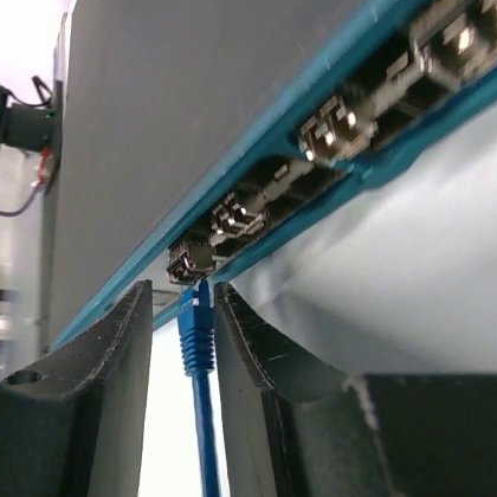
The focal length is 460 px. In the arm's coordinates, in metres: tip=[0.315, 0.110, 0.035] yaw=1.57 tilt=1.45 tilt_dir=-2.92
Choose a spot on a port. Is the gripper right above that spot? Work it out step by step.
Port: at (192, 262)
Spot straight below the gripper: (189, 294)
Offset right in the image ≈ 0.014 m
Offset up in the image ≈ 0.005 m
Image right, in the arm's axes = (cos(yaw), sin(yaw)) = (cos(1.57), sin(1.57)) = (0.001, 1.000)
Image up, in the arm's axes = (-sin(yaw), cos(yaw)) = (-1.000, 0.001)
Move = offset right × image right + offset up × image up = 0.014 × (0.001, 1.000) + 0.005 × (-1.000, 0.001) = (-0.005, 0.014) m
Goal = tip + move = (0.315, 0.110) + (-0.005, 0.014) = (0.310, 0.124) m
Distance to move = √((-0.005)² + 0.014²) = 0.015 m
Lined up (within 0.02 m)? 0.015 < 0.02, so yes
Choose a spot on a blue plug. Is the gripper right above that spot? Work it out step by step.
Blue plug: at (195, 333)
Spot straight below the gripper: (189, 294)
Offset right in the image ≈ -0.001 m
Offset up in the image ≈ -0.012 m
Image right, in the arm's axes = (cos(yaw), sin(yaw)) = (cos(1.57), sin(1.57)) = (0.001, 1.000)
Image up, in the arm's axes = (-sin(yaw), cos(yaw)) = (-1.000, 0.001)
Move = offset right × image right + offset up × image up = -0.001 × (0.001, 1.000) + (-0.012) × (-1.000, 0.001) = (0.012, -0.001) m
Goal = tip + move = (0.315, 0.110) + (0.012, -0.001) = (0.327, 0.109) m
Distance to move = √(0.012² + (-0.001)²) = 0.012 m
Lined up (within 0.02 m)? 0.012 < 0.02, so yes
